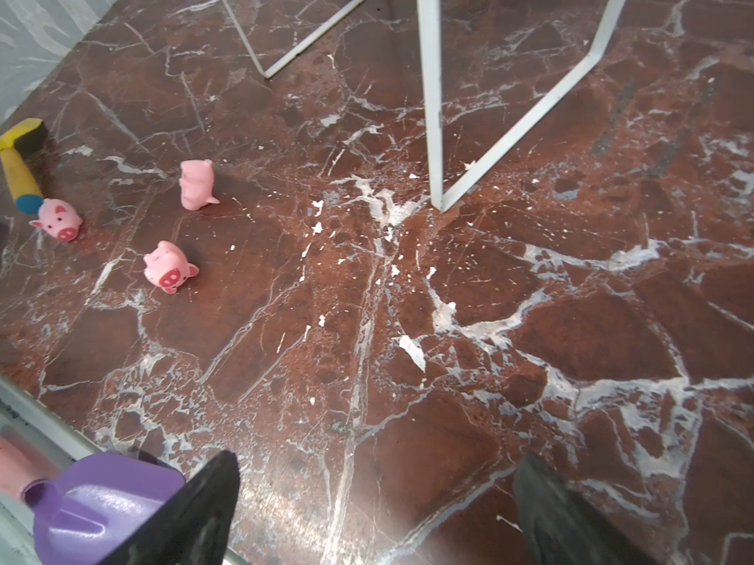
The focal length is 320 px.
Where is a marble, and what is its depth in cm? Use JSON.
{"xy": [589, 320], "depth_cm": 20.8}
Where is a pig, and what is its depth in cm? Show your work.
Position in the image: (168, 269)
Opposite edges: (151, 252), (182, 283)
Span in the image = √((182 − 151)² + (283 − 252)²) = 44 px
Real span ≈ 3.9 cm
Distance = focal length × real span ÷ span in the image = 320 × 3.9 ÷ 44 = 28.4 cm
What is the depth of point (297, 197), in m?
0.303
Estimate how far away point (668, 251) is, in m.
0.213
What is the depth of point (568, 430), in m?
0.188
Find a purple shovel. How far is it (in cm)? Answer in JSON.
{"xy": [90, 507], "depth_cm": 20.8}
